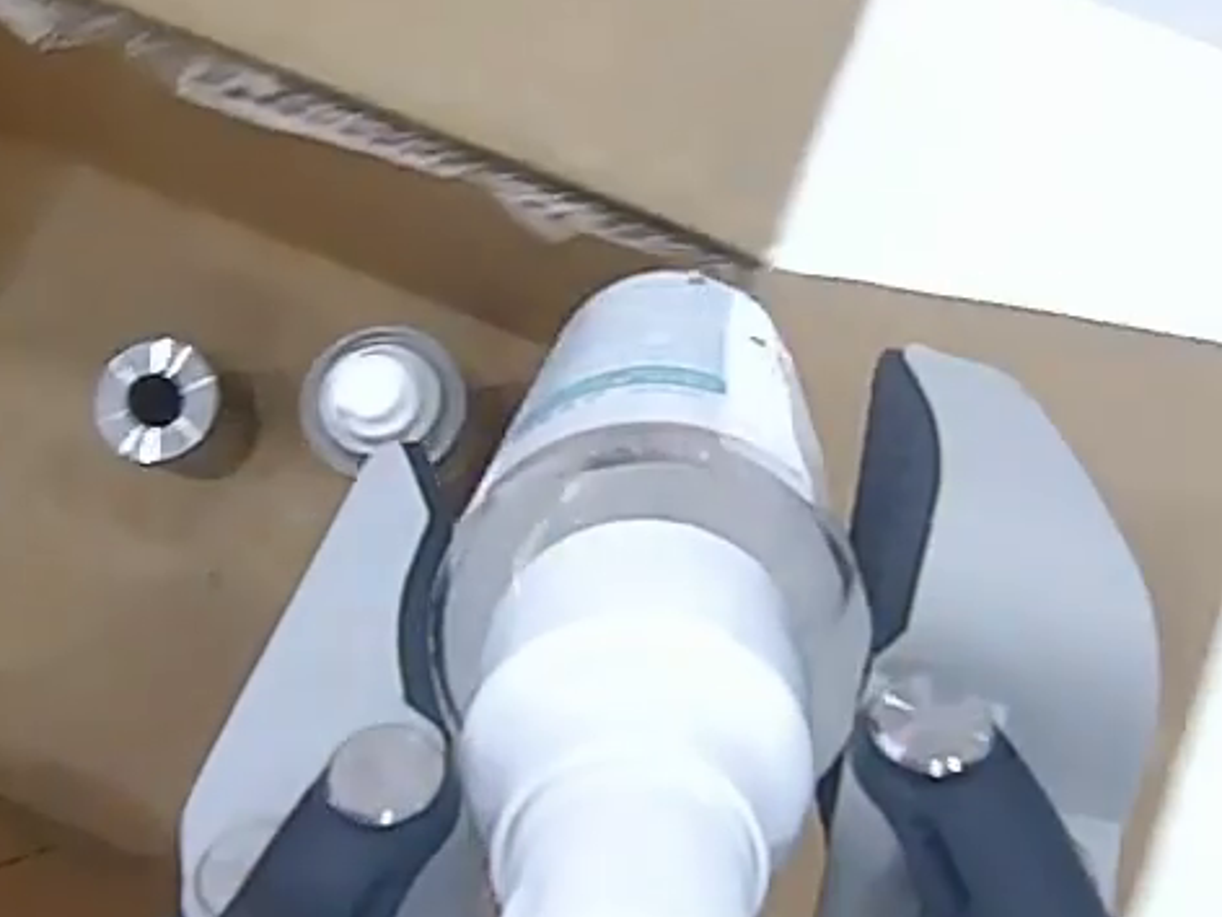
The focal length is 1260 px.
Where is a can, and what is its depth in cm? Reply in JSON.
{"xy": [381, 392], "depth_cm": 33.5}
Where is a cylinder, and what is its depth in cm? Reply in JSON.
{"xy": [161, 405], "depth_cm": 40.4}
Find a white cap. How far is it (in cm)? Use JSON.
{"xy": [653, 555], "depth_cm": 9.6}
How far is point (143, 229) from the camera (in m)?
0.45
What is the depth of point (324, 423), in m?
0.34
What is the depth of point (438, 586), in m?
0.11
